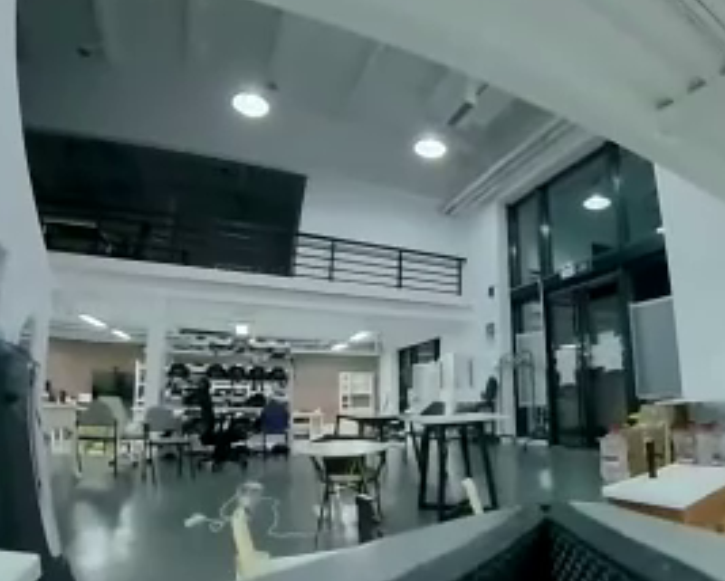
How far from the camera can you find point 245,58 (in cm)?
681.6

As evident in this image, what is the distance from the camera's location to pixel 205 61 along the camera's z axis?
6912 millimetres

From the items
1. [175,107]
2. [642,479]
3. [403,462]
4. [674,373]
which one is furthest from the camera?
[175,107]

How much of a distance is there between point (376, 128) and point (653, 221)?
5.450m

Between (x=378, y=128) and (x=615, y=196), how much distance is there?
4.732 metres

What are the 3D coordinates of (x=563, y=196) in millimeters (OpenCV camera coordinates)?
(3217, -1626, 6159)

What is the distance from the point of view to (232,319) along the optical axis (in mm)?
7439

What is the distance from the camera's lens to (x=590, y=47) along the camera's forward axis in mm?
1671

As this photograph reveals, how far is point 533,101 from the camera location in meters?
1.854

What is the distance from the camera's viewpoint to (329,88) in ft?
23.413

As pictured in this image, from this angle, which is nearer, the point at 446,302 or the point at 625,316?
the point at 625,316

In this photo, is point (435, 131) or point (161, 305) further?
point (435, 131)

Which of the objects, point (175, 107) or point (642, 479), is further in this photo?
point (175, 107)

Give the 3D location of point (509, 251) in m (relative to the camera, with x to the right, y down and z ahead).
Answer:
(2.623, -0.752, 7.210)

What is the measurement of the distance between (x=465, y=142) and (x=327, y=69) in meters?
2.768

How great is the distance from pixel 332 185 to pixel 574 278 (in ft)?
15.656

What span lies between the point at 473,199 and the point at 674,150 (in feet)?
18.802

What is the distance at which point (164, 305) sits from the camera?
6.710 metres

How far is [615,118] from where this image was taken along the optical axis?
182.0 cm

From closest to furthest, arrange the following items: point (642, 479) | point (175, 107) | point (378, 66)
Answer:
point (642, 479) → point (378, 66) → point (175, 107)

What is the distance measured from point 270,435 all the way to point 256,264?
2.936 metres

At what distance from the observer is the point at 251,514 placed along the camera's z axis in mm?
3221

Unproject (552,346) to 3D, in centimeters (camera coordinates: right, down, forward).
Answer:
(288.0, 88.2, 585.5)
